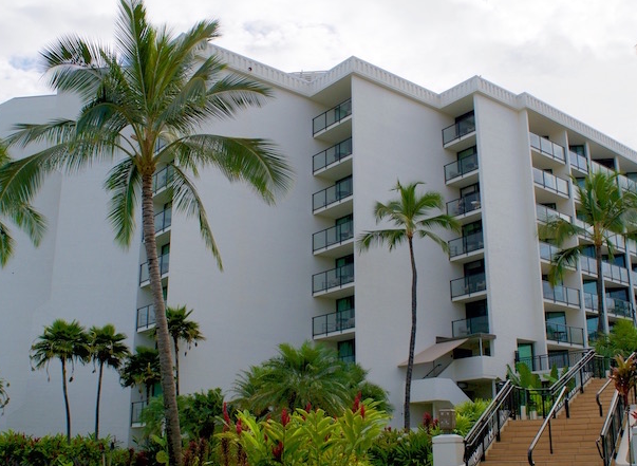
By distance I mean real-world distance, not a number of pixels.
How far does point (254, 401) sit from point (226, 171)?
10.2m

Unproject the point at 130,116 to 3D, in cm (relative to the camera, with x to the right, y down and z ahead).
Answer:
(-407, -252, 1613)

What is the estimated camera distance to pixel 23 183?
1625 centimetres

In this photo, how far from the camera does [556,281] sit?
35647mm

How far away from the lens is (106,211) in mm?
35896

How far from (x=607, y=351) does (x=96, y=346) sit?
66.8 ft

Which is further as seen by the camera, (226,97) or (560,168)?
(560,168)

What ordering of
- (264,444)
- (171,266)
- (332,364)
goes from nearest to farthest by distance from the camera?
(264,444)
(332,364)
(171,266)

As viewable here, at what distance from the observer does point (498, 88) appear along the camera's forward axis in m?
38.0

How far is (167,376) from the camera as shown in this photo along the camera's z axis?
14738mm

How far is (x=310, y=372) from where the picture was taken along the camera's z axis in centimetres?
2489

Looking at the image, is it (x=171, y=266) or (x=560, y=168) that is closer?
(x=171, y=266)

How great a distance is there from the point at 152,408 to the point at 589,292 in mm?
25965

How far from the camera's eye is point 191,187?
1806cm

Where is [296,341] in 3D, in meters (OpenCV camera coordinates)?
(-1.02, 5.02, 33.79)

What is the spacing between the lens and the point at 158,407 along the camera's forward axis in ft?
86.2

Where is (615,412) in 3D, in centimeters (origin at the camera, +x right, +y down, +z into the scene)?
(663, 401, 1609)

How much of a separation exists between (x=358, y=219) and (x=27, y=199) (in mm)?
17909

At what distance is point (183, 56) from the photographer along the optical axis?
16465mm

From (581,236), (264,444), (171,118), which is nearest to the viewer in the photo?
(264,444)

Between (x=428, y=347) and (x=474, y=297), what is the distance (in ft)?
11.0

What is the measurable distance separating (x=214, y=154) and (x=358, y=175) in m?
17.4
